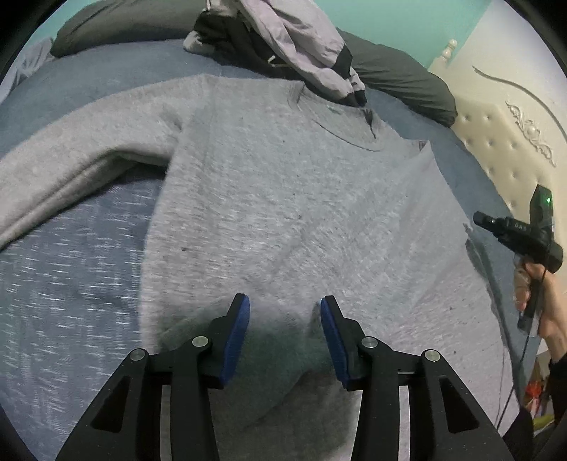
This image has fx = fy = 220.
How far into the scene is the spot at pixel (189, 162), counting from the camera?
~129 mm.
How far into the scene is the spot at pixel (170, 257), counting from the camera?
~113 mm.
How far into the scene is the spot at pixel (324, 192), counting from the camera?
~195 mm.
How far into the scene is the spot at pixel (419, 247), counting from the camera?
~209 mm.
